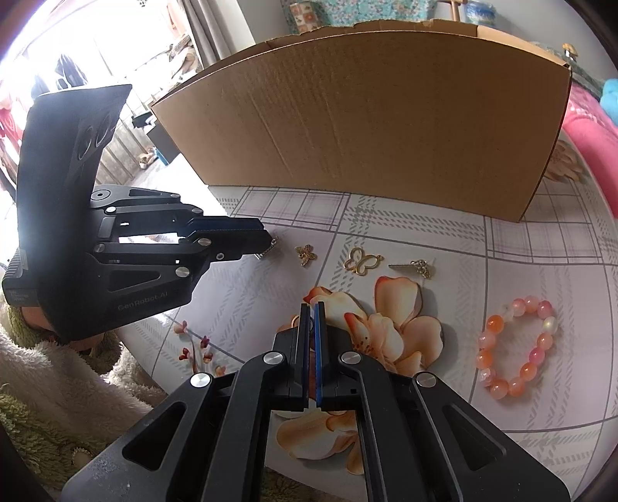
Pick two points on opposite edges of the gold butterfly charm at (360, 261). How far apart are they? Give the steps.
True size: about 1.7 cm
Opposite edges: (349, 257), (375, 267)
Size in pixels = sqrt((375 - 349)^2 + (267 - 257)^2) = 28 px
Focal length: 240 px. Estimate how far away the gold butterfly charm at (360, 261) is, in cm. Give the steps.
Distance from the camera = focal length * true size / size in pixels = 240 * 1.7 / 28 = 14.6 cm
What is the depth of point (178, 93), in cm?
12.5
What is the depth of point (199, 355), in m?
0.135
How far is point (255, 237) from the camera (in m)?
0.148
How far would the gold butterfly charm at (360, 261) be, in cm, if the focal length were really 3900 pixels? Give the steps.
Distance from the camera = focal length * true size / size in pixels = 3900 * 1.7 / 28 = 236.8 cm
